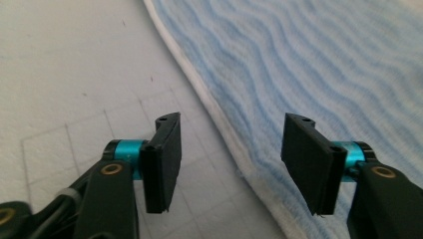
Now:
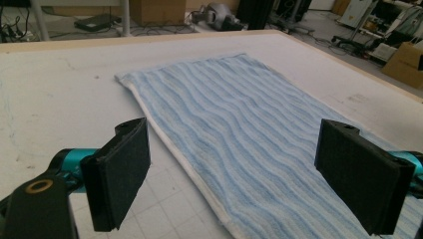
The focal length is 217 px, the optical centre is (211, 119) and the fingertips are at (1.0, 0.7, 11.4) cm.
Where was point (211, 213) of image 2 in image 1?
[227, 157]
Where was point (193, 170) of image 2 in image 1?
[208, 94]
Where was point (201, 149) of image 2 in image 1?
[223, 65]
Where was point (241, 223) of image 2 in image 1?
[272, 178]
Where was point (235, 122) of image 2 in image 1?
[280, 31]
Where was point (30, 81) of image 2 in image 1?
out of view
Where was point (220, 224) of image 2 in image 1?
[240, 175]
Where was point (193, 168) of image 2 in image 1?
[208, 91]
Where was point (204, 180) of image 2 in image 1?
[222, 110]
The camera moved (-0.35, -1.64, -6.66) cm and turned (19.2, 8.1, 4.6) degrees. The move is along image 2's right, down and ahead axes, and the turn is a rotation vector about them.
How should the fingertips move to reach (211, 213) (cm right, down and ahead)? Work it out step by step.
In image 1: (227, 157)
Lens distortion: small
Corrected for the turn = (227, 157) rotated by (-19.2, -8.1, -4.6) degrees = (203, 239)
Shift in y = 239 − 213 = 26 px
Pixels from centre = 239 − 119 = 120 px
Depth = (focal length × move down − pixels from centre × move ahead) / shift = (217 × (-1.64) − 120 × (-6.66)) / 26 = (-355.88 − (-799.2)) / 26 = 443.32 / 26 = 17.1 cm
Right of the camera = (x − centre x) × depth / focal length = (211 − 211) × 17.1 / 217 = 0.0 cm
Down from the camera = (y − centre y) × depth / focal length = (213 − 119) × 17.1 / 217 = 7.4 cm
From the fingertips = (right, down, depth) − fingertips = (0.0, 7.4, 17.1) − (1.0, 0.7, 11.4) = (-1.0, 6.7, 5.7) cm
Between the fingers? no
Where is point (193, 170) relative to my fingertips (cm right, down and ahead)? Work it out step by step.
In image 1: (208, 94)
Lens distortion: small
Corrected for the turn = (208, 94) rotated by (-19.2, -8.1, -4.6) degrees = (177, 169)
Shift in x = 177 − 193 = -16 px
Pixels from centre = 177 − 211 = -34 px
Depth = (focal length × move right − pixels from centre × move ahead) / shift = (217 × (-0.35) − (-34) × (-6.66)) / (-16) = (-75.95 − 226.44) / (-16) = -302.39 / (-16) = 18.9 cm
Right of the camera = (x − centre x) × depth / focal length = (193 − 211) × 18.9 / 217 = -1.6 cm
Down from the camera = (y − centre y) × depth / focal length = (170 − 119) × 18.9 / 217 = 4.4 cm
From the fingertips = (right, down, depth) − fingertips = (-1.6, 4.4, 18.9) − (1.0, 0.7, 11.4) = (-2.6, 3.7, 7.5) cm
Between the fingers? no
